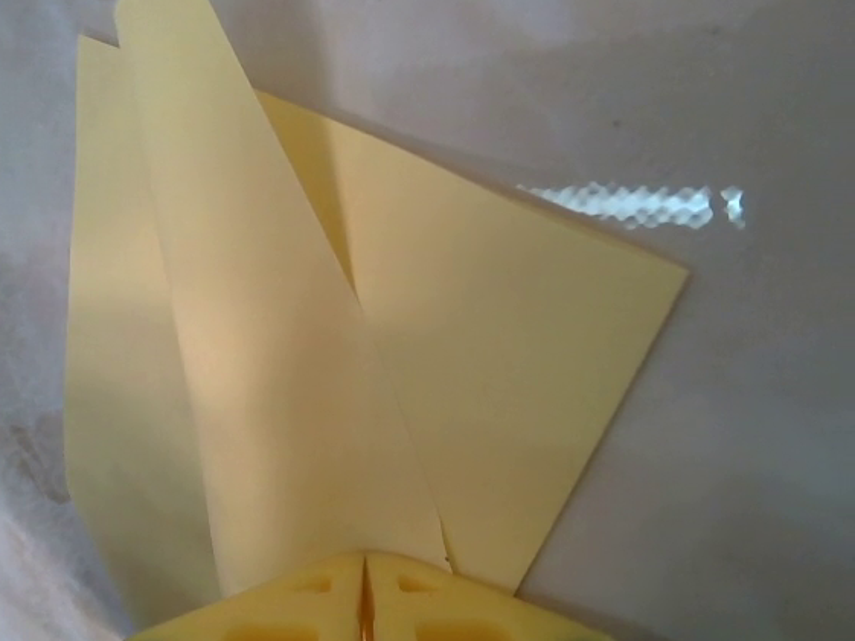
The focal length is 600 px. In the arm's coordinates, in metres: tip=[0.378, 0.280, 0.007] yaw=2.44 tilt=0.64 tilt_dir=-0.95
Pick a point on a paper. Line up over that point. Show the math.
Paper: pixel (314, 477)
Going straight down, the gripper lands at: (371, 581)
Offset right in the image: about -0.008 m
Offset up in the image: about 0.018 m
Image right, in the arm's axes = (cos(yaw), sin(yaw)) = (cos(2.44), sin(2.44)) = (-0.764, 0.645)
Image up, in the arm's axes = (-sin(yaw), cos(yaw)) = (-0.645, -0.764)
Move = offset right * image right + offset up * image up = -0.008 * (-0.764, 0.645) + 0.018 * (-0.645, -0.764) = (-0.005, -0.019) m
Target = tip + move = (0.378, 0.280) + (-0.005, -0.019) = (0.373, 0.261) m
Distance to move = sqrt((-0.005)^2 + (-0.019)^2) = 0.01965 m
Lined up before the move (within 0.02 m)? 0.01965 < 0.02, so yes
